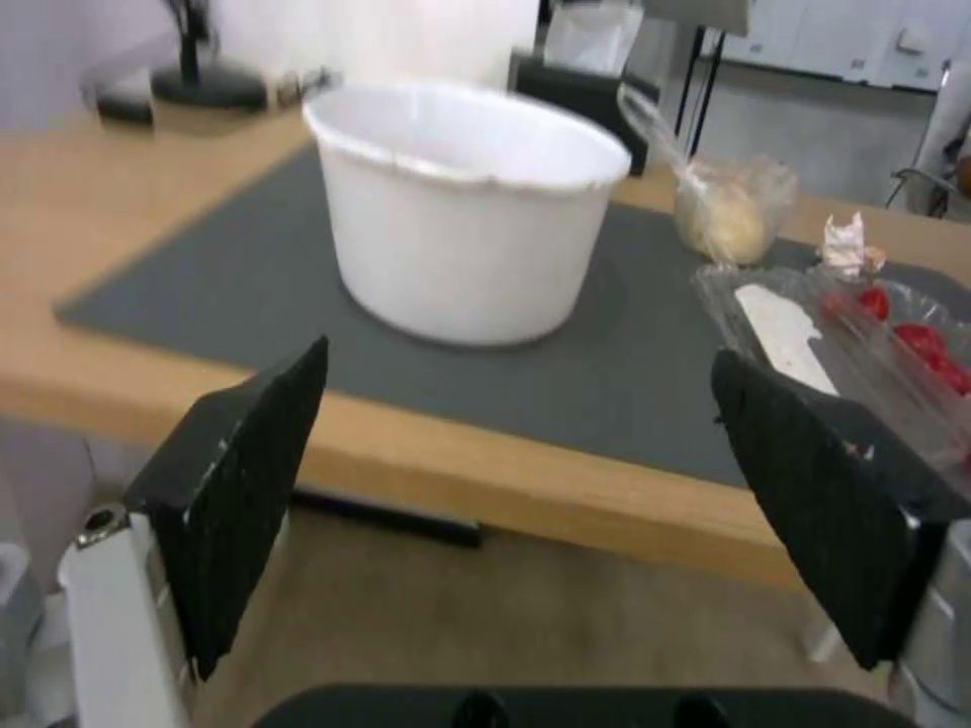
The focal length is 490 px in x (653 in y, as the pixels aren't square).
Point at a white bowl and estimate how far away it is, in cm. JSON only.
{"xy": [470, 193], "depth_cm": 26.8}
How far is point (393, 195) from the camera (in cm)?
27.8
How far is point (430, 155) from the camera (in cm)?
45.3
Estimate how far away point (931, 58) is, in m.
2.478
